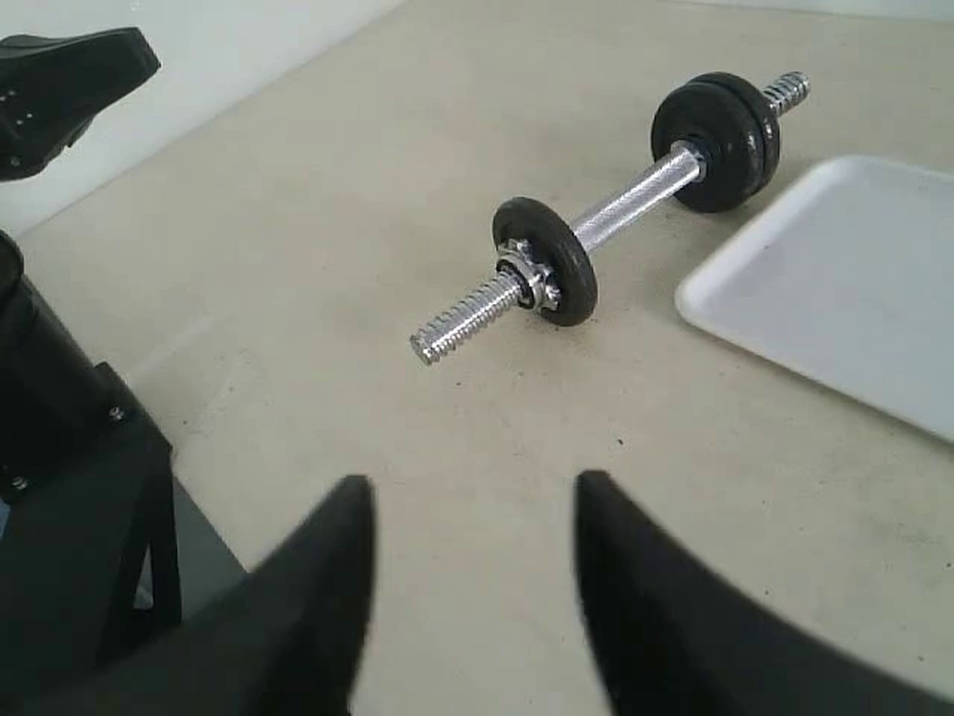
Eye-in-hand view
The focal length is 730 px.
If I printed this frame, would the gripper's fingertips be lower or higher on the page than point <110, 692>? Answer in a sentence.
In the frame, the gripper's fingertips appear higher than point <110, 692>.

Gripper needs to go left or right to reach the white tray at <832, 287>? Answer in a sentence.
The white tray at <832, 287> is positioned to the gripper's right.

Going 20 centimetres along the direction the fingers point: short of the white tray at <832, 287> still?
Yep.

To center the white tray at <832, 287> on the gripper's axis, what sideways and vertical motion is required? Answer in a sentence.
The in-plane displacement from the gripper axis to the white tray at <832, 287> amounts to 22.0 centimetres right and 6.1 centimetres down.

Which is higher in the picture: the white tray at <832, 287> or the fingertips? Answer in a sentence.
The white tray at <832, 287> is higher in the picture.

